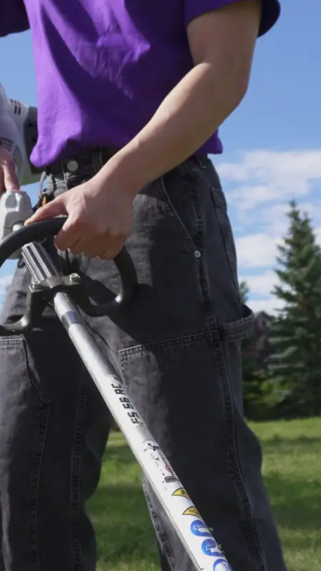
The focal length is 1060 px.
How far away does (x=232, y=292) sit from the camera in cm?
222

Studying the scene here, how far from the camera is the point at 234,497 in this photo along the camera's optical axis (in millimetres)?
2074

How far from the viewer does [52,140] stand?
7.55 ft

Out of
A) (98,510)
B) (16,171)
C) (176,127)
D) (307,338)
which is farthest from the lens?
(307,338)

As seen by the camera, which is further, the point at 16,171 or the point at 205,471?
the point at 16,171

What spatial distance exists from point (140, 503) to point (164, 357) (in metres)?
6.77

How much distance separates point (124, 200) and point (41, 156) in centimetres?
48

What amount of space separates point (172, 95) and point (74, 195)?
285 mm

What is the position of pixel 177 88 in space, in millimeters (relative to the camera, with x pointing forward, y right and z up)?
(2029, 32, 380)

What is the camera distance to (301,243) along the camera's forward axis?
42169 mm

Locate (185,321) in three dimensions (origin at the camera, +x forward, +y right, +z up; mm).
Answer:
(2102, 49, -68)

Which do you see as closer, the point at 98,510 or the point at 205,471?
the point at 205,471

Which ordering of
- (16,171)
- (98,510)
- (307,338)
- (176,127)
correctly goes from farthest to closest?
(307,338), (98,510), (16,171), (176,127)

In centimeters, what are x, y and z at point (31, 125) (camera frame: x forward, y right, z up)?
(260, -32, 39)

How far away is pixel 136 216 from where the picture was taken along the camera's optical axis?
7.04ft

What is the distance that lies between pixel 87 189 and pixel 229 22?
1.56ft

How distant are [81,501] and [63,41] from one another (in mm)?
996

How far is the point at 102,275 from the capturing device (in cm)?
221

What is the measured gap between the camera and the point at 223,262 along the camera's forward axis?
7.22ft

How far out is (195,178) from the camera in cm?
218

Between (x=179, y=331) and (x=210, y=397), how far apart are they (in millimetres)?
140

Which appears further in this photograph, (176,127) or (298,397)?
(298,397)

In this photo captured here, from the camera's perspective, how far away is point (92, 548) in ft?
7.80
